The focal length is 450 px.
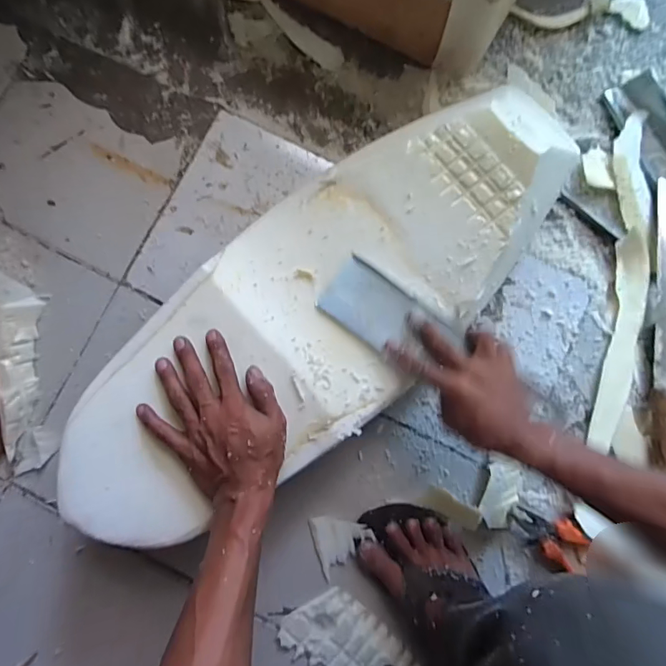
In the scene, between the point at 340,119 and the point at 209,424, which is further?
the point at 340,119

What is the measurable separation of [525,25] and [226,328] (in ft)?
2.071

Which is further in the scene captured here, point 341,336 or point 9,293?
point 9,293

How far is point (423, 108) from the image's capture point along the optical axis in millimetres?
645

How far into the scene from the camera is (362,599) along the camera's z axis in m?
0.589

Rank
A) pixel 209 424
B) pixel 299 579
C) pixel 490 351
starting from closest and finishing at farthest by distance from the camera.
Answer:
pixel 209 424
pixel 490 351
pixel 299 579

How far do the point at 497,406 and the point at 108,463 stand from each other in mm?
403

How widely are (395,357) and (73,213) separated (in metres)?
0.496

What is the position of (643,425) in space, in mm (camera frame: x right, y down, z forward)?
(403, 119, 610)

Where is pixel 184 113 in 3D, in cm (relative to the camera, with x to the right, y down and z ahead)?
(-21.6, -31.8, 63.5)

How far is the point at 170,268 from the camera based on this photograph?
616 mm

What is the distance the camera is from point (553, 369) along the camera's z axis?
0.627 m

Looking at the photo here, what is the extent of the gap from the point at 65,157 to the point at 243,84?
0.281 metres

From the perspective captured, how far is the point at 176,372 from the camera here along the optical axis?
47.0cm

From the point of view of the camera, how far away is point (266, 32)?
0.664 metres

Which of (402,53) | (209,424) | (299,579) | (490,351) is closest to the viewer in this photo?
(209,424)

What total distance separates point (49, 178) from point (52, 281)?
15.1 cm

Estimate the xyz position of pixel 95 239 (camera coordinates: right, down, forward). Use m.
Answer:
(-0.336, -0.132, 0.620)

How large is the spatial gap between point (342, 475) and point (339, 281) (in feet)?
0.861

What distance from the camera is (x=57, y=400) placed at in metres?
0.597

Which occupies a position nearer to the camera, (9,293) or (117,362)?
(117,362)

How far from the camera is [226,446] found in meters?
0.440

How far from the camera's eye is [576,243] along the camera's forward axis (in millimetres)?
649
